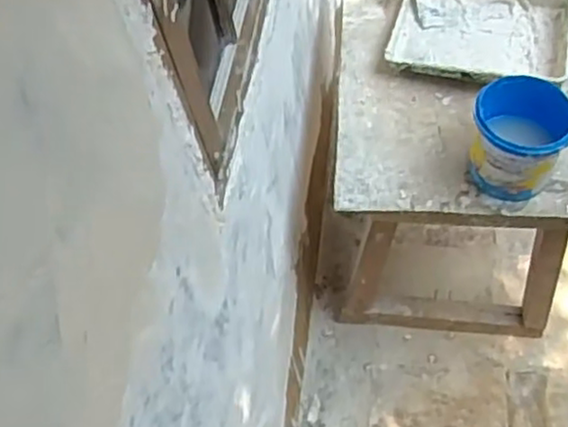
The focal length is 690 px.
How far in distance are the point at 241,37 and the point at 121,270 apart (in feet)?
1.62

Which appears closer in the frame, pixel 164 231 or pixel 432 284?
pixel 164 231

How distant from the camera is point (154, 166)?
2.277ft

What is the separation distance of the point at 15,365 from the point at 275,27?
33.24 inches

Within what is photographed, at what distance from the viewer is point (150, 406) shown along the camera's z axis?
72.1cm

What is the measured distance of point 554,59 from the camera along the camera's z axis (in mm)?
1310

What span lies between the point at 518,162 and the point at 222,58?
491 millimetres

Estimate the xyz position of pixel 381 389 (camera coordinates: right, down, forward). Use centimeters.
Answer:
(22.1, 38.9, 156.6)

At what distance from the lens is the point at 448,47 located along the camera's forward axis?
1.36 meters

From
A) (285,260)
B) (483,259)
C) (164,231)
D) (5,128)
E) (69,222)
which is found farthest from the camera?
(483,259)

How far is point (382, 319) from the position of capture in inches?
63.45

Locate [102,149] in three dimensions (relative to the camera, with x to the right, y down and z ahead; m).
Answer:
(-0.143, -0.052, 0.576)

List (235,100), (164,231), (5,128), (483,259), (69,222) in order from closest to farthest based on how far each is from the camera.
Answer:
1. (5,128)
2. (69,222)
3. (164,231)
4. (235,100)
5. (483,259)

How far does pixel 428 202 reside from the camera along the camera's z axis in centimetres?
119.4

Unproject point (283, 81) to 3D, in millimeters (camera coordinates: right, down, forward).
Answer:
(0, -237, 1237)

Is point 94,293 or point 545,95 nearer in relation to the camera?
point 94,293

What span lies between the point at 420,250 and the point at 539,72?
589 millimetres

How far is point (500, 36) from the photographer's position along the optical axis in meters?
1.38

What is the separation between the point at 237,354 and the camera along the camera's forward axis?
103.2cm

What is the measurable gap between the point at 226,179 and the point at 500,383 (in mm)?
913

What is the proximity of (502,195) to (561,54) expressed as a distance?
34.9cm

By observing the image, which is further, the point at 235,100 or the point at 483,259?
the point at 483,259

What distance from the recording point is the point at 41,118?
1.586ft
